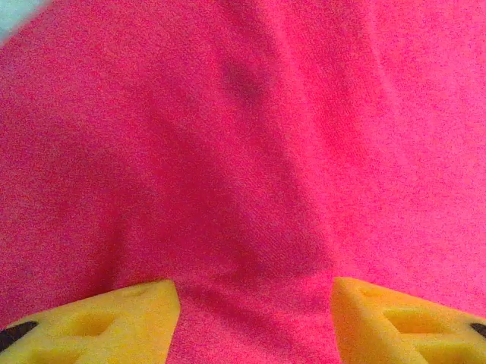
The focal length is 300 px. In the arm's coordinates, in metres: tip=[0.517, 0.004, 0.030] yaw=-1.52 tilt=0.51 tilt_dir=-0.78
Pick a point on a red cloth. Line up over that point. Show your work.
Red cloth: at (248, 152)
Where the gripper would land: (244, 286)
Gap right in the image ~ 0.000 m
Gap up in the image ~ 0.044 m
Image right, in the arm's axes = (cos(yaw), sin(yaw)) = (cos(-1.52), sin(-1.52)) = (0.051, -0.999)
Image up, in the arm's axes = (-sin(yaw), cos(yaw)) = (0.999, 0.051)
Move = gap right * image right + gap up * image up = 0.000 * (0.051, -0.999) + 0.044 * (0.999, 0.051) = (0.044, 0.002) m
New position = tip + move = (0.517, 0.004) + (0.044, 0.002) = (0.561, 0.006) m
Length of the move = sqrt(0.044**2 + 0.002**2) = 0.044 m
Lined up before the move (within 0.02 m)? 0.044 >= 0.02, so no
